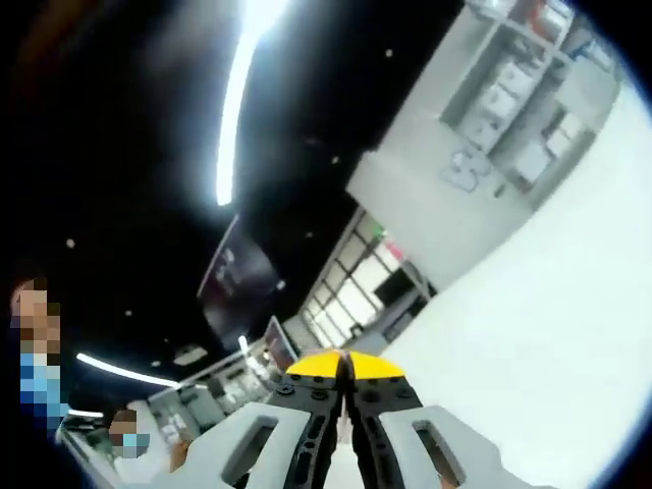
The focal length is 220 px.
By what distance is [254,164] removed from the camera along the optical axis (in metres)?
2.114

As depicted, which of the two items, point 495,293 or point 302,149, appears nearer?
point 495,293

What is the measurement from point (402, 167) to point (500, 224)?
1.473 m

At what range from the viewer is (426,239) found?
274.0 centimetres

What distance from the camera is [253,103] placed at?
152.8cm

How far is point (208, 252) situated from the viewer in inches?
103.06

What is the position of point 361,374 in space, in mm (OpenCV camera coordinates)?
(9, 52, 83)

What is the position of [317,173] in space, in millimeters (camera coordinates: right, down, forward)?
(-305, -1094, 2806)

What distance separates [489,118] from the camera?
1.367 m

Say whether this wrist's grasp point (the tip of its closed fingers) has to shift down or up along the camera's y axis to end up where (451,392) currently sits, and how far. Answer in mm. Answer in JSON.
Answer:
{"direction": "down", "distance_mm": 165}

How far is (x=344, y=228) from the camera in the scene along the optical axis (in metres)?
4.329

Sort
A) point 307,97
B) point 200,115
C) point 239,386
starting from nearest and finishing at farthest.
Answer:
1. point 200,115
2. point 307,97
3. point 239,386

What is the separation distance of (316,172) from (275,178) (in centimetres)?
59.2

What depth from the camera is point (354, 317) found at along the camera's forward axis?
5.195 meters

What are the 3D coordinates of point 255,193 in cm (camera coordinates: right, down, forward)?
(-103.8, -74.9, 244.9)

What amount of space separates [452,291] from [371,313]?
13.299 ft

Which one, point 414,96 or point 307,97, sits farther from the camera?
point 414,96

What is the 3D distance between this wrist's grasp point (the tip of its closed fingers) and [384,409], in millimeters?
69

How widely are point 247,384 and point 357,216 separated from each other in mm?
5503

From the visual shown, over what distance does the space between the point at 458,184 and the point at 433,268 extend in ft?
3.837

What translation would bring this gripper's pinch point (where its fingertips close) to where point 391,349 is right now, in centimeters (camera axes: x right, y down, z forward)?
(20.3, 34.2, 69.0)

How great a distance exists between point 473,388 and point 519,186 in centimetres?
233.7

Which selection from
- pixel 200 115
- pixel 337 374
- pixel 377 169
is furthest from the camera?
pixel 377 169

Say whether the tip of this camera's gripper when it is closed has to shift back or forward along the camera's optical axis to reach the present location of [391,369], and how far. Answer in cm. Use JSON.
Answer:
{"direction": "back", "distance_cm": 4.2}

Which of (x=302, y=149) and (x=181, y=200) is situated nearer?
(x=181, y=200)

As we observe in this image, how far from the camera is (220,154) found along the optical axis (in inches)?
57.72

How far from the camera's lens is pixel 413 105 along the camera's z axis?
224.7 centimetres
